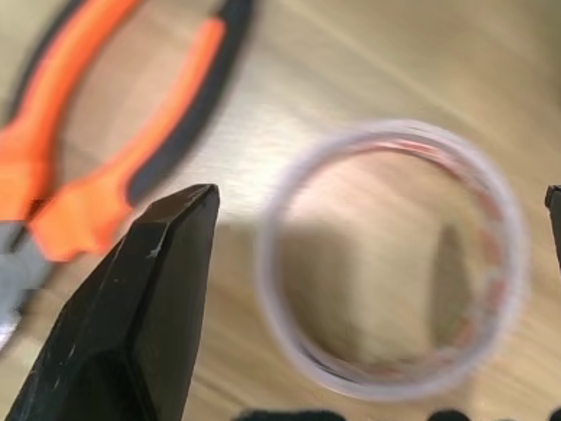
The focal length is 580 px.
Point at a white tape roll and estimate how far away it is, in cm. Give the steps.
Location: (492, 314)
Opposite edges: (391, 120), (391, 400)
Span in pixels = 400 - 120 = 280 px
Real span ~ 9.1 cm
Depth = focal length * real span / span in pixels = 580 * 9.1 / 280 = 18.9 cm
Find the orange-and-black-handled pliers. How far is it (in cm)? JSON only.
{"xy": [32, 230], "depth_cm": 16.9}
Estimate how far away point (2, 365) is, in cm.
17.2
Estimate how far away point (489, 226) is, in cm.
19.9
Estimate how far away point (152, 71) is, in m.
0.189
